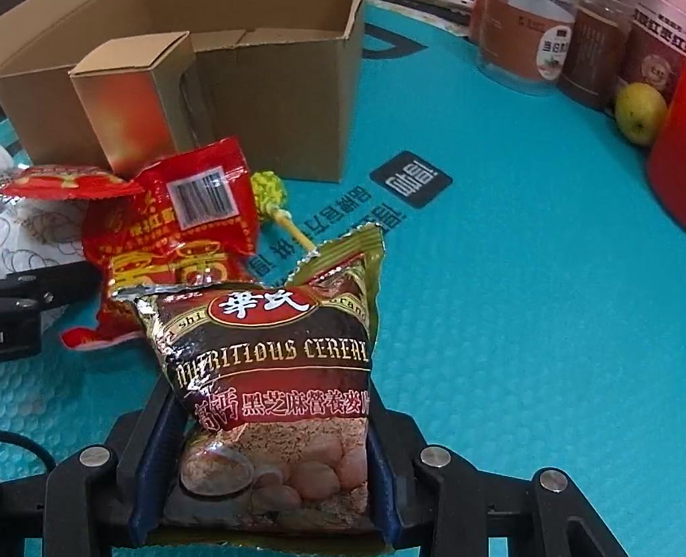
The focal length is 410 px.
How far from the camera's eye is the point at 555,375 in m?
0.170

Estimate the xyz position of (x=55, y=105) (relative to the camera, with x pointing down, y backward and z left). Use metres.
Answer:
(-0.105, -0.184, 0.166)

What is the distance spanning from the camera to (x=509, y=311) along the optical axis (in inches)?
7.40

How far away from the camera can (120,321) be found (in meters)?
0.140

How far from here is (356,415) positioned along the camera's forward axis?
8.5 centimetres

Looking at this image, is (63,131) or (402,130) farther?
(402,130)

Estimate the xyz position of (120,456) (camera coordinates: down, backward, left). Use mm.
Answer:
(39, -72, 45)

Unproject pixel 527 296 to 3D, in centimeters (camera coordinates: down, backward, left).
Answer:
(0.9, -19.3, -9.4)

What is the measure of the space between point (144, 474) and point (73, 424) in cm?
11.0

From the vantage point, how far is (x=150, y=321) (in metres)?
0.090

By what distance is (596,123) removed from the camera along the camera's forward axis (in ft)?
0.985

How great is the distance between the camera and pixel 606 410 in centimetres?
15.9

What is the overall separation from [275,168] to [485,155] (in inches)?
5.46

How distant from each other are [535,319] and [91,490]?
19.0cm

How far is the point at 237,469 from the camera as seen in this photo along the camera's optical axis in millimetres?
74

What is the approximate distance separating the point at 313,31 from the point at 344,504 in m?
0.404

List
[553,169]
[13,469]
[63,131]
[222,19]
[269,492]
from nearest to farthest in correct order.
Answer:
[269,492] → [13,469] → [63,131] → [553,169] → [222,19]

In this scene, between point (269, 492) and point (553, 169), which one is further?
point (553, 169)

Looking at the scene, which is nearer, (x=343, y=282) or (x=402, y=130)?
(x=343, y=282)

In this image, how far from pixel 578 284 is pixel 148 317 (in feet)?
0.679

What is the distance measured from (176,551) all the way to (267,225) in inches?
6.32

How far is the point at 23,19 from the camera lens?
0.191 m

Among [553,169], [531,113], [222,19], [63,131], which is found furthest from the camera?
[222,19]
